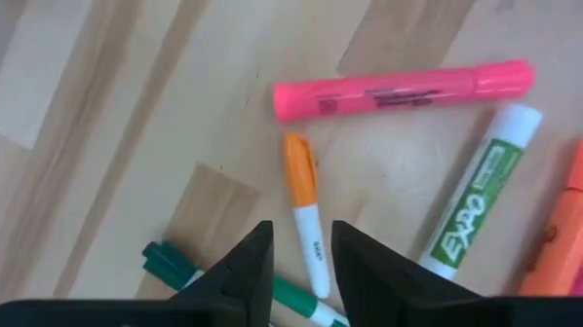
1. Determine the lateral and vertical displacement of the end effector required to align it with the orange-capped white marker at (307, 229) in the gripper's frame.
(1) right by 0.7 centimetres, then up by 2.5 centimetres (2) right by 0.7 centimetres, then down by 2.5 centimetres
2
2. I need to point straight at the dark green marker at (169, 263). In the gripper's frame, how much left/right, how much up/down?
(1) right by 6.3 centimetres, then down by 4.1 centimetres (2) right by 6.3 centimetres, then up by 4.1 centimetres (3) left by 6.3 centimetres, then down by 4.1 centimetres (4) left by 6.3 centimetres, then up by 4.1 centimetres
3
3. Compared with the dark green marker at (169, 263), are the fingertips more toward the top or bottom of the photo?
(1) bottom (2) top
2
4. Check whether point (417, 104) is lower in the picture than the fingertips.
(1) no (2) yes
1
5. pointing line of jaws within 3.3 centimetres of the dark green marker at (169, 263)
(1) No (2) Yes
1
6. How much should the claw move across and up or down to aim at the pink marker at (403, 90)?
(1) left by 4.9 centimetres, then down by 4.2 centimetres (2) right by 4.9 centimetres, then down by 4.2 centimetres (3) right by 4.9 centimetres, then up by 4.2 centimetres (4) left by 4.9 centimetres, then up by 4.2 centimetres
3
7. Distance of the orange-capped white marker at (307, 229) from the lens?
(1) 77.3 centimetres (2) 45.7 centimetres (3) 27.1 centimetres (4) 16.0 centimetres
4
